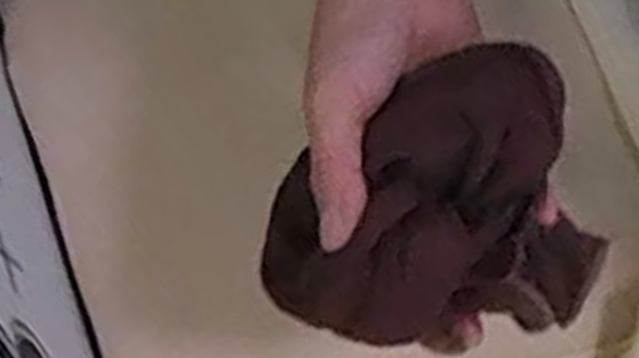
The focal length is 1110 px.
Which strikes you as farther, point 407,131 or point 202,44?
point 202,44

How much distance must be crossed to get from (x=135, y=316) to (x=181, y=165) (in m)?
0.09

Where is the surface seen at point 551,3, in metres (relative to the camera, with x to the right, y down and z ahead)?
(0.141, -0.107, 0.689)

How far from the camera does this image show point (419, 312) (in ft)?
1.39

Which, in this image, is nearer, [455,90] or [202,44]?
[455,90]

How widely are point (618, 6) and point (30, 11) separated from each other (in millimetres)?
362

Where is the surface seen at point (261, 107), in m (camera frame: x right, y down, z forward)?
(-0.035, -0.043, 0.663)

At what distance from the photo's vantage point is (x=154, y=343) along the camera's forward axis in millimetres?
625

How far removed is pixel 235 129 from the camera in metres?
0.66

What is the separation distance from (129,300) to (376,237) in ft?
0.91

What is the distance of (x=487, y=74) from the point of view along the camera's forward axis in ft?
1.37

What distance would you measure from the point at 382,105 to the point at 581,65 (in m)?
0.30

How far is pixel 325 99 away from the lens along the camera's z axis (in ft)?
1.39

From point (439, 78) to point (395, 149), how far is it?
3.6 centimetres

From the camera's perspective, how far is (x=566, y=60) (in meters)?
0.69

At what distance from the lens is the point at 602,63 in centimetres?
69.0

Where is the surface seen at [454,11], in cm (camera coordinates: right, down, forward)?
(5.2, -6.5, 43.9)

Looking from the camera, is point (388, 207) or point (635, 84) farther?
point (635, 84)

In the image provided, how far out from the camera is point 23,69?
67.4 cm

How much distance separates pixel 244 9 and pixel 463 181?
0.29 m

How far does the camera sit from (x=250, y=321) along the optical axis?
625 millimetres
